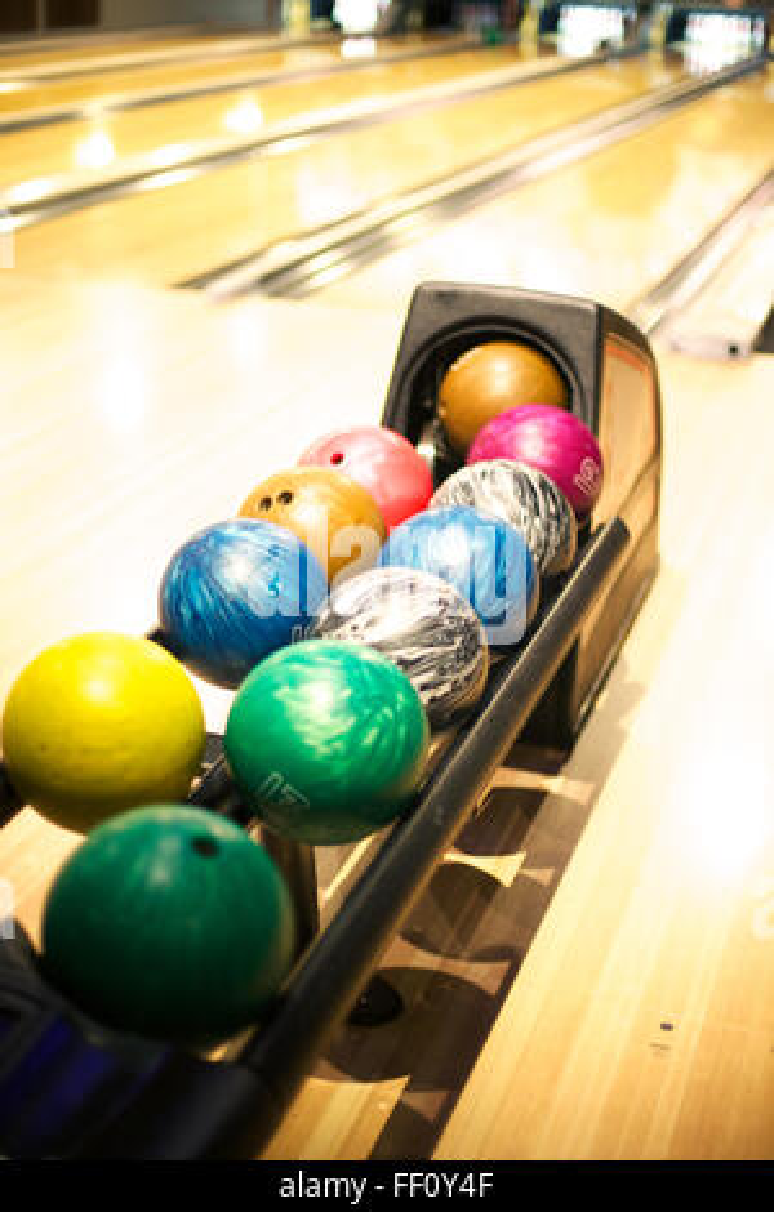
Width of the green bowling ball at column 168, row 927 please.
A. 1.6 feet
B. 0.8 feet
Answer: B
Width of the blue marbled bowling ball at column 238, row 596 please.
A. 3.2 feet
B. 0.7 feet
C. 1.5 feet
D. 0.3 feet
Answer: B
how long is the orange bowling ball at column 323, row 517
A. 0.6 feet
B. 1.1 feet
Answer: A
